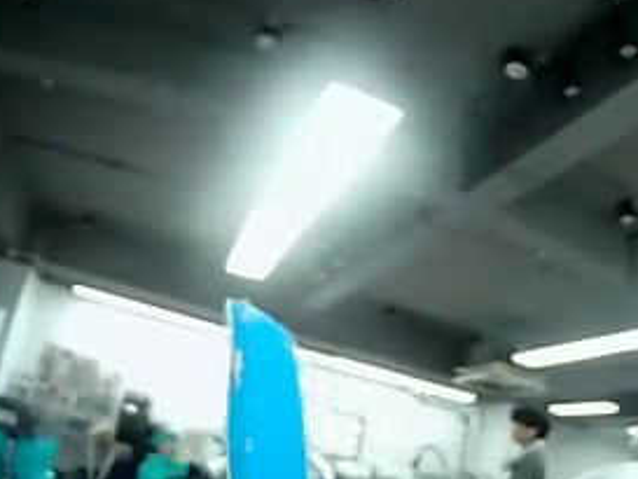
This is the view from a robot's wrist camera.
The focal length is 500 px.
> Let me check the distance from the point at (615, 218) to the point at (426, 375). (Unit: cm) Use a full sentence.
The estimated distance from the point at (426, 375) to the point at (615, 218) is 277.6 centimetres.
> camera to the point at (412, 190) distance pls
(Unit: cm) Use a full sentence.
The point at (412, 190) has a depth from the camera of 310.3 centimetres.
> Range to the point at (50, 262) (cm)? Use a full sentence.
The estimated depth of the point at (50, 262) from the camera is 471.2 centimetres.
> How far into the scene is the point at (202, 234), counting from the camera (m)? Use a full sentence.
Looking through the camera, the point at (202, 234) is about 4.518 metres away.
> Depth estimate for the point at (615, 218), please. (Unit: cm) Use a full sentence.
The camera is separated from the point at (615, 218) by 285.8 centimetres.
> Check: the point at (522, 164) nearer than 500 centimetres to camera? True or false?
True
